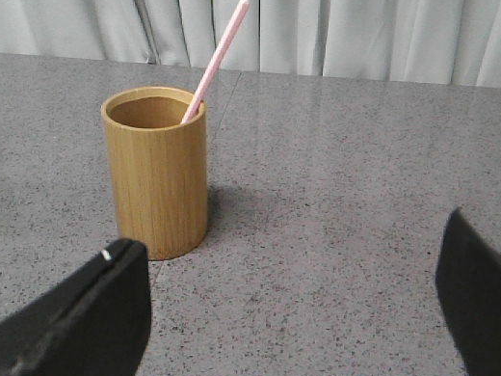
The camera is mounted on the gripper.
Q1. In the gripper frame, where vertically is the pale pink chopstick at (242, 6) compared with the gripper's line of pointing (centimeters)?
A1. up 3.7cm

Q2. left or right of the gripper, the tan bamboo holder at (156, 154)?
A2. left

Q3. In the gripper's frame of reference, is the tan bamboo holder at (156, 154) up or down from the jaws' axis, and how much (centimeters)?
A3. down 6.9cm

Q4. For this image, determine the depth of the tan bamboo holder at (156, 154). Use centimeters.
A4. 36.6cm

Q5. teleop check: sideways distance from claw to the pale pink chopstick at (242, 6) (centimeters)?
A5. left 3.6cm

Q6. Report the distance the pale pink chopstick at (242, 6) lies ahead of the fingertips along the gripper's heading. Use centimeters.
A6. 29.1cm

